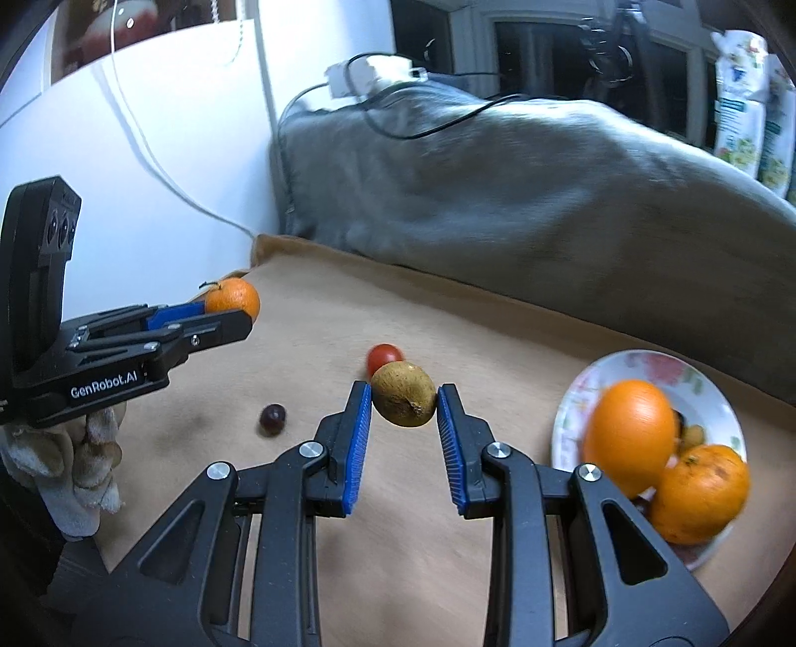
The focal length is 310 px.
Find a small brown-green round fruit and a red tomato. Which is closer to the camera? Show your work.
Small brown-green round fruit: at (404, 394), depth ≈ 11.7 cm
Red tomato: at (382, 353), depth ≈ 23.6 cm
Depths: 11.7 < 23.6
Closer: small brown-green round fruit
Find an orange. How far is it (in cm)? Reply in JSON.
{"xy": [631, 430], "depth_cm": 12.3}
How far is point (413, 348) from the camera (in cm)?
26.7
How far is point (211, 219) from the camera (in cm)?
34.5
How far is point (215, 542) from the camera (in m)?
0.041
